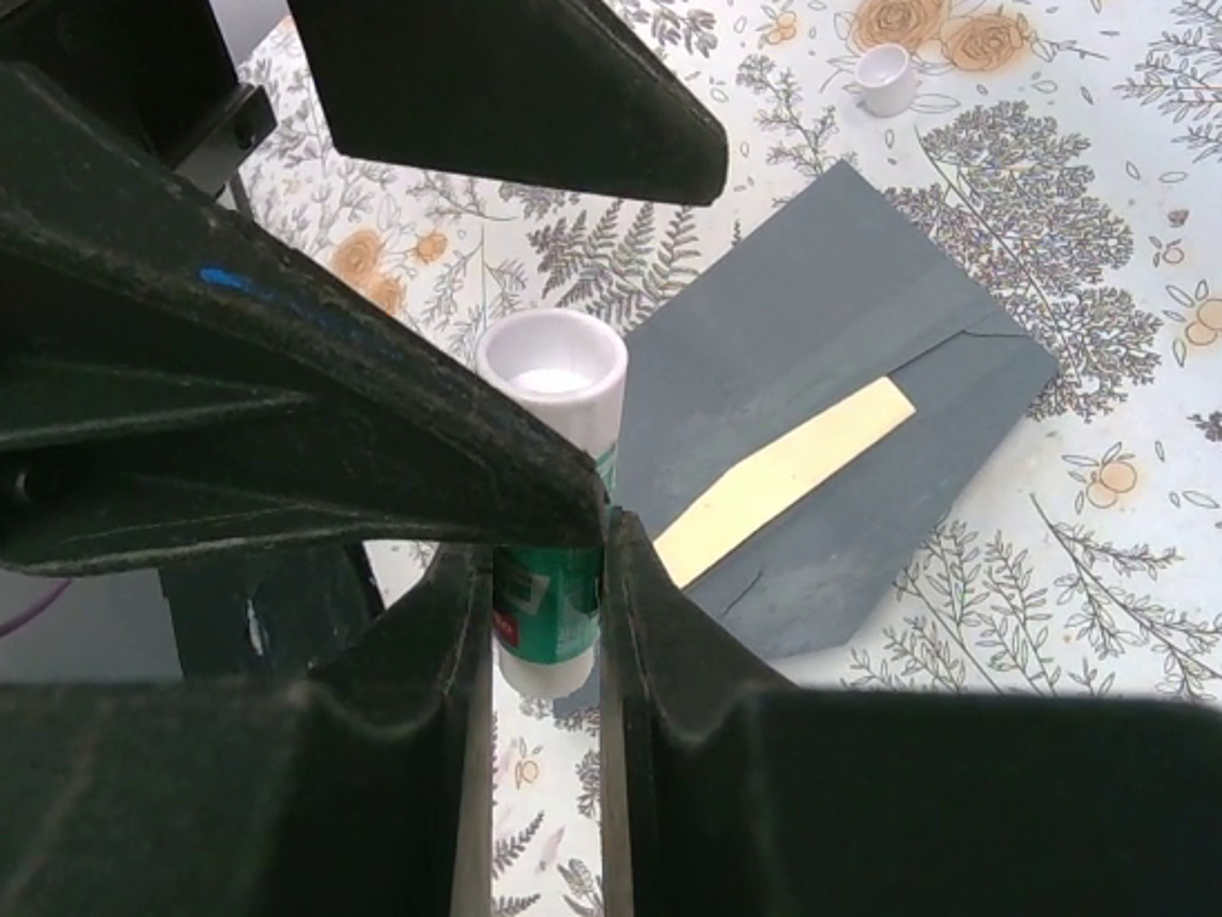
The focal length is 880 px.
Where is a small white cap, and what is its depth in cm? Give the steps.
Pixel: (884, 70)
Edges: (876, 46), (897, 112)
Apparent size = sqrt((897 - 876)^2 + (112 - 46)^2) = 69 px
Physical size ≈ 2.8 cm
Depth = focal length * physical size / apparent size = 880 * 2.8 / 69 = 35.7 cm
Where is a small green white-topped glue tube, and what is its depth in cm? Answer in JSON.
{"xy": [556, 360], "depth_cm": 11.5}
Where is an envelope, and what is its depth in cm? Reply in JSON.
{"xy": [839, 295], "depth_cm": 34.0}
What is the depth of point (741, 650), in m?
0.090
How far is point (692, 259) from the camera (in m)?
0.382
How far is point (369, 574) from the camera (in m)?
0.422
